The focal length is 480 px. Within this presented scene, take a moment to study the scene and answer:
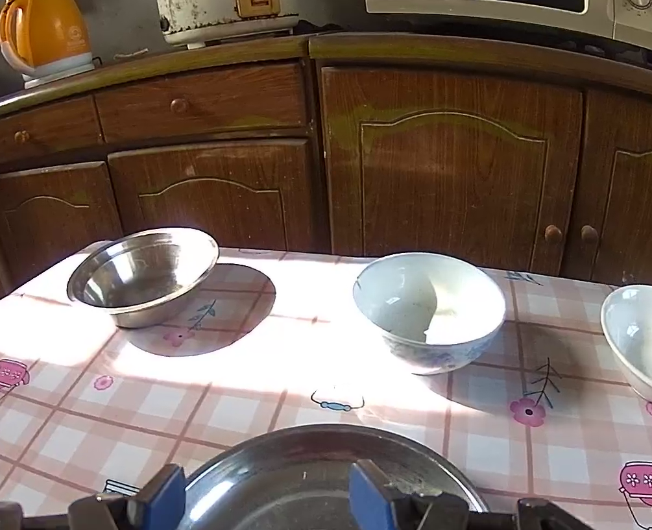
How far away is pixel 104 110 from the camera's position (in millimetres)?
746

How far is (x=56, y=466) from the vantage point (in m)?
0.318

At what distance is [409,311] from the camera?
0.440 m

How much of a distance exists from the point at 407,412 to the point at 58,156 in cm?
79.2

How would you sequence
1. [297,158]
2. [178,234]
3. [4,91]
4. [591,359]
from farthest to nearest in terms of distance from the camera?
[4,91]
[297,158]
[178,234]
[591,359]

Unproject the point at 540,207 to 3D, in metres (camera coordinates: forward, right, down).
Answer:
(0.663, 0.316, -0.094)

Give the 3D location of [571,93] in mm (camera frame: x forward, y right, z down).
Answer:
(574, 338, -248)

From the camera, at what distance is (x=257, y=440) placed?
1.005ft

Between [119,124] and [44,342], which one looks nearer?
[44,342]

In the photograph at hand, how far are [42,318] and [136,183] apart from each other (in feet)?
1.228

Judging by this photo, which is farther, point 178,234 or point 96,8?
point 96,8

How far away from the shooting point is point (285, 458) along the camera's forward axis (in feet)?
1.002

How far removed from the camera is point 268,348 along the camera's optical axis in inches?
17.13

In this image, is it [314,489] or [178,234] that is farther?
[178,234]

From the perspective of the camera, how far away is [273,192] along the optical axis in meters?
0.767

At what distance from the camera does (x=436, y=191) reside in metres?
0.695

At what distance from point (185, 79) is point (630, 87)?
0.647 m

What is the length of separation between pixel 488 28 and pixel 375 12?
172 millimetres

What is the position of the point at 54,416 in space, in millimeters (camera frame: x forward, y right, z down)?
(365, -241, 128)

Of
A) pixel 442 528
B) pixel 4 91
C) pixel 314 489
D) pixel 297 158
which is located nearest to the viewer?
pixel 442 528

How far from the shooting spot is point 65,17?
2.743 feet

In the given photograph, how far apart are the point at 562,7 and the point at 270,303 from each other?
600 millimetres

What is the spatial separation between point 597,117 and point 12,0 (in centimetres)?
106.4
